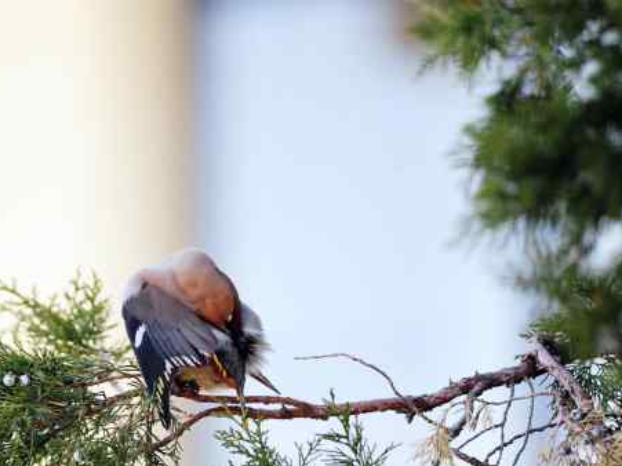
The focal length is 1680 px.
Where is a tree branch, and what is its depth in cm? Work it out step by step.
Pixel: (350, 407)
Edge pixels: (152, 446), (541, 374)
Apparent size = sqrt((541 - 152)**2 + (446 - 374)**2) = 396 px
Physical size ~ 26.2 cm
Depth = focal length * physical size / apparent size = 1680 * 26.2 / 396 = 111.2 cm
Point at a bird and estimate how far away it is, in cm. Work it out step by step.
Pixel: (192, 330)
Edge pixels: (149, 266), (242, 404)
Apparent size = sqrt((242 - 149)**2 + (404 - 266)**2) = 166 px
Physical size ~ 11.9 cm
Depth = focal length * physical size / apparent size = 1680 * 11.9 / 166 = 120.4 cm
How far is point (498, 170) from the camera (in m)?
0.912
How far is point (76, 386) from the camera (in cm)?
117.4
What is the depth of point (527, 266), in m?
0.929
